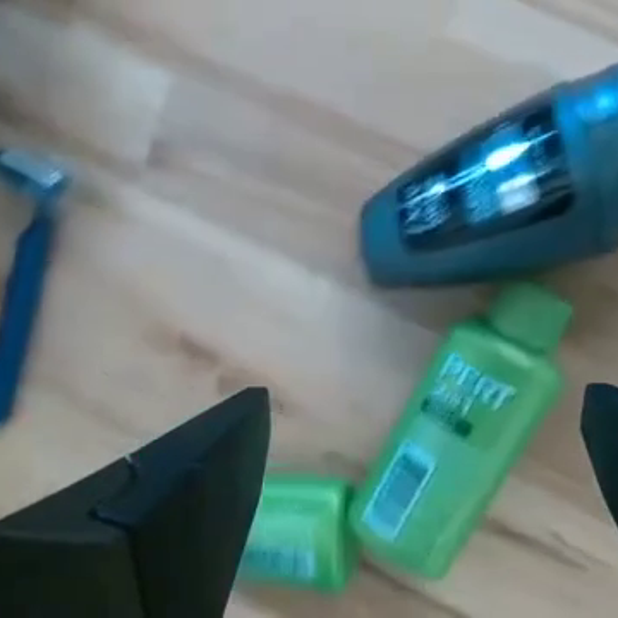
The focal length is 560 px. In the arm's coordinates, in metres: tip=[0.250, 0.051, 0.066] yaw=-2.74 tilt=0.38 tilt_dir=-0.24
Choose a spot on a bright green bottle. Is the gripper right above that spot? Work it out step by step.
Bright green bottle: at (462, 435)
Spot straight below the gripper: (479, 351)
Offset right in the image ≈ -0.003 m
Offset up in the image ≈ -0.026 m
Image right, in the arm's axes = (cos(yaw), sin(yaw)) = (cos(-2.74), sin(-2.74)) = (-0.920, -0.391)
Image up, in the arm's axes = (-sin(yaw), cos(yaw)) = (0.391, -0.920)
Move = offset right × image right + offset up × image up = -0.003 × (-0.920, -0.391) + (-0.026) × (0.391, -0.920) = (-0.007, 0.025) m
New position = tip + move = (0.250, 0.051) + (-0.007, 0.025) = (0.243, 0.076) m
Length of the move = √((-0.007)² + 0.025²) = 0.026 m
Lined up (within 0.02 m)? 0.026 ≥ 0.02, so no
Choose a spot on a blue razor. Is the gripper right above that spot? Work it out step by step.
Blue razor: at (12, 282)
Spot straight below the gripper: (479, 351)
Offset right in the image ≈ -0.184 m
Offset up in the image ≈ 0.014 m
Image right, in the arm's axes = (cos(yaw), sin(yaw)) = (cos(-2.74), sin(-2.74)) = (-0.920, -0.391)
Image up, in the arm's axes = (-sin(yaw), cos(yaw)) = (0.391, -0.920)
Move = offset right × image right + offset up × image up = -0.184 × (-0.920, -0.391) + 0.014 × (0.391, -0.920) = (0.175, 0.059) m
New position = tip + move = (0.250, 0.051) + (0.175, 0.059) = (0.425, 0.110) m
Length of the move = √(0.175² + 0.059²) = 0.185 m
Lined up (within 0.02 m)? 0.185 ≥ 0.02, so no
